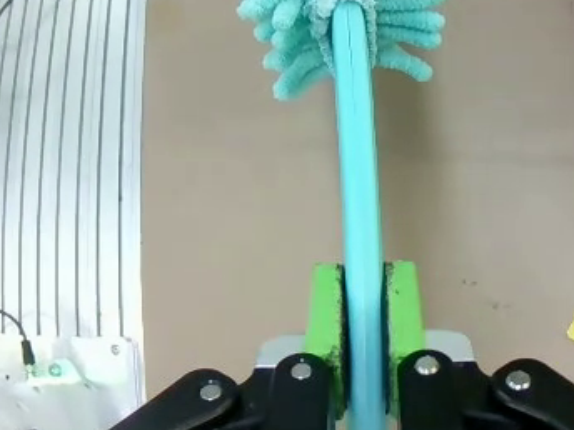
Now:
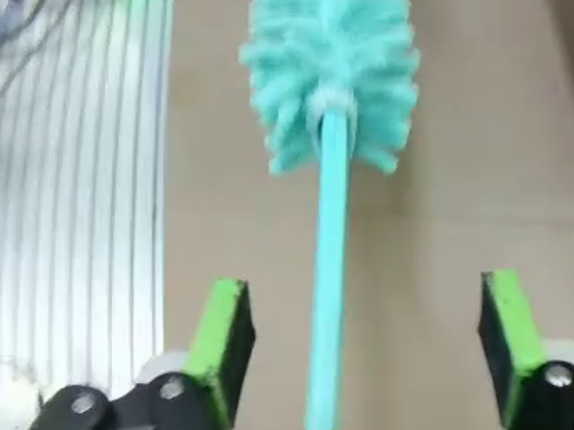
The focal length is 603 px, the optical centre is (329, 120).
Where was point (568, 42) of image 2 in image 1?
out of view
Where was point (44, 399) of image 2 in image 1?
[31, 350]
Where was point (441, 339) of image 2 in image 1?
[441, 288]
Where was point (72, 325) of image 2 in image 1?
[59, 273]
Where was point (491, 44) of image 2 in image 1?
out of view
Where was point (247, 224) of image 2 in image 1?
[232, 161]
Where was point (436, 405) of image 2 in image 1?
hidden
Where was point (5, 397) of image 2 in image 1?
out of view
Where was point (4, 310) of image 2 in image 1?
out of view
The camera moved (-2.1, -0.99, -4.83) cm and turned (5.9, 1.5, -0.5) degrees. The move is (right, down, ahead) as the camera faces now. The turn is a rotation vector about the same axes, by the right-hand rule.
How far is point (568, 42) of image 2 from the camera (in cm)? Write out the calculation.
Same point in image 1: out of view, so can't triangulate
Depth by eye ≈ 57.7 cm
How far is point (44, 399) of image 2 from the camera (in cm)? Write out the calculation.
Same point in image 1: (31, 350)
Lens distortion: too large to triangulate
Depth by eye ≈ 62.5 cm
